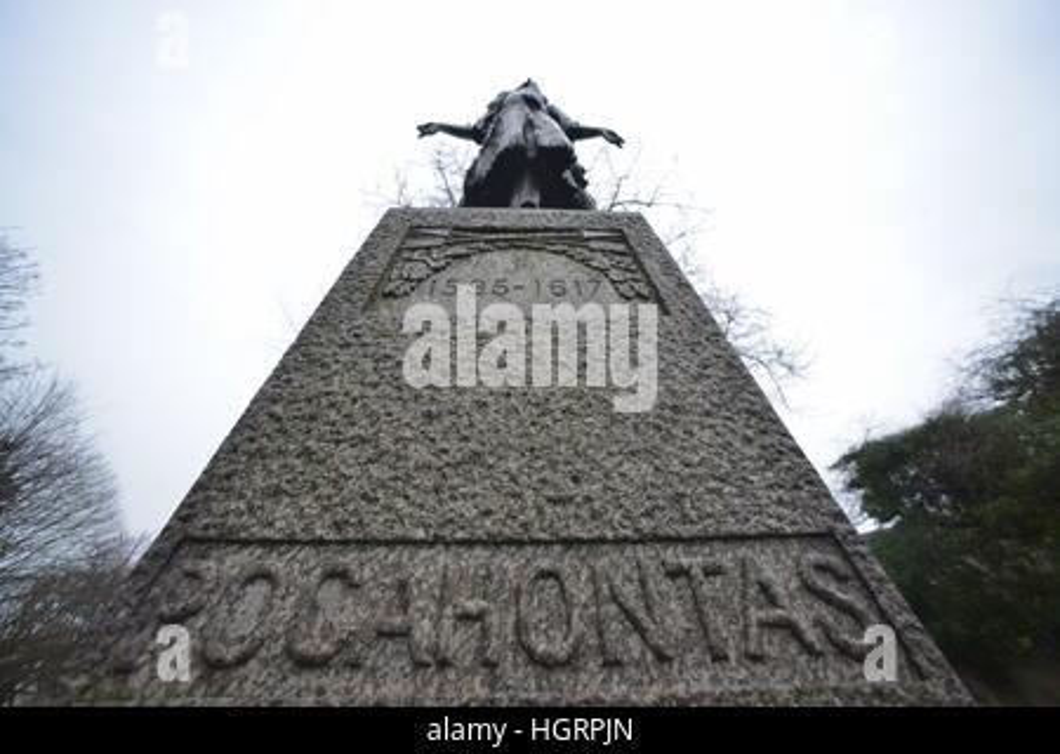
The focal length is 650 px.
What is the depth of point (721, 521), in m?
1.72
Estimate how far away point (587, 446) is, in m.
1.90
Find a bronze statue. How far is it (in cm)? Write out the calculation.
Location: (524, 154)
Endpoints: (420, 130), (620, 144)
Apparent size = sqrt((620 - 420)^2 + (144 - 130)^2) = 200 px
Real size: about 110.0 cm
Distance = focal length * real size / apparent size = 650 * 110.0 / 200 = 357.5 cm
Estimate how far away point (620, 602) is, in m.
1.57
